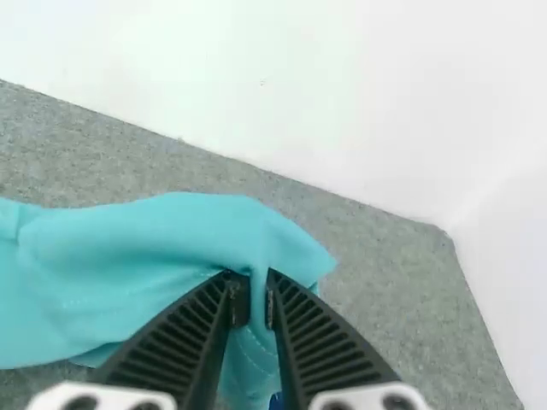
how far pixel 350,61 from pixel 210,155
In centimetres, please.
23

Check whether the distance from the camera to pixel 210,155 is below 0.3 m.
no

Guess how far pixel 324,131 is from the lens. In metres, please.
0.58

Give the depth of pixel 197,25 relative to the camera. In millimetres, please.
473

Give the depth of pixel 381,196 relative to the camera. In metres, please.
0.67

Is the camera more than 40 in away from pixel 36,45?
no

